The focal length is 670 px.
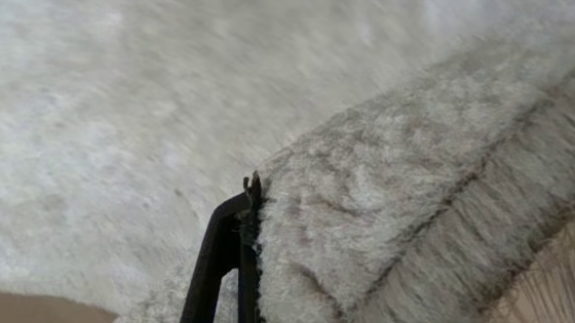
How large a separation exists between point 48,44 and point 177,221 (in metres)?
0.143

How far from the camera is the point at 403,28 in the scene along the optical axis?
0.285 metres

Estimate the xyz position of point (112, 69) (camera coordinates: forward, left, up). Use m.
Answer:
(0.385, 0.101, 0.053)

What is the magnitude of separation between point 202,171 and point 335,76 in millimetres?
126

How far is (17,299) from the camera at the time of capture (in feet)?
2.494

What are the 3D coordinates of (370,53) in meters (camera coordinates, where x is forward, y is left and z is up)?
(0.300, -0.035, 0.046)

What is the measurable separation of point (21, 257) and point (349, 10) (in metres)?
0.485

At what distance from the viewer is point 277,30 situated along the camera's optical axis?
0.316 m

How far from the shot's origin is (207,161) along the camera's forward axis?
401mm

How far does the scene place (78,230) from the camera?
0.541 metres

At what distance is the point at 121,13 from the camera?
0.353 metres

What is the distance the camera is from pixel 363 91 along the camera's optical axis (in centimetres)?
31.5

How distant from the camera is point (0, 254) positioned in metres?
0.671

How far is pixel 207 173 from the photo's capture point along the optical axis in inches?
16.05

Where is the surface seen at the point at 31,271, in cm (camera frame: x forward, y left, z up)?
(65.6, 26.4, -11.2)
